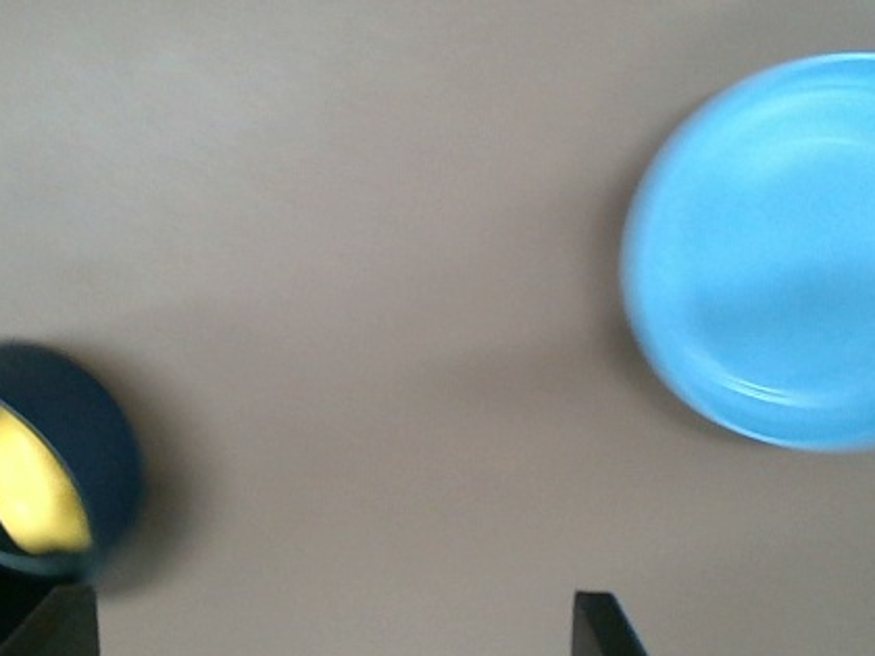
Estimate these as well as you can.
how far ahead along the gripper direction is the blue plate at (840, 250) Along where the gripper points, the separation between its tips and the blue plate at (840, 250) is 259 mm.
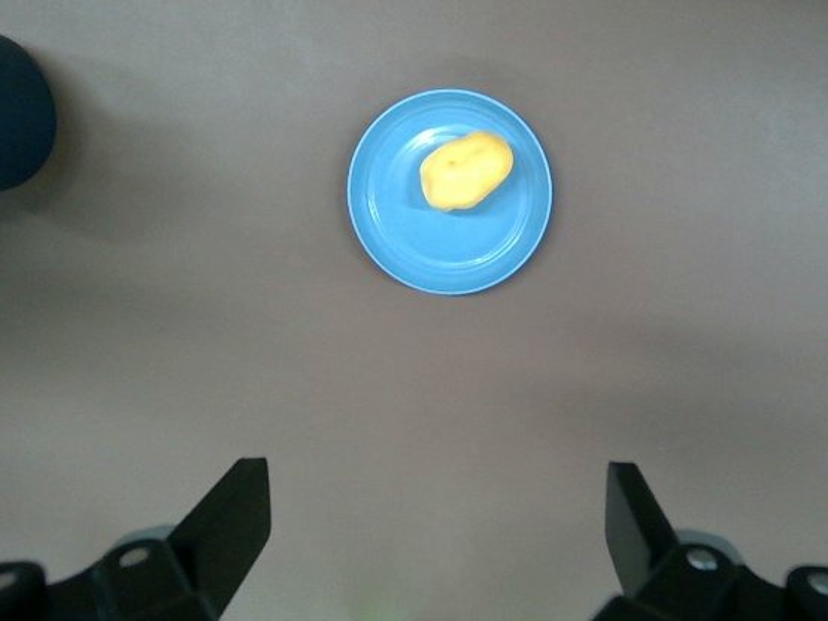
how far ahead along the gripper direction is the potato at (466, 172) Along where the gripper points, the separation between its tips and the potato at (466, 172) is 374 mm.
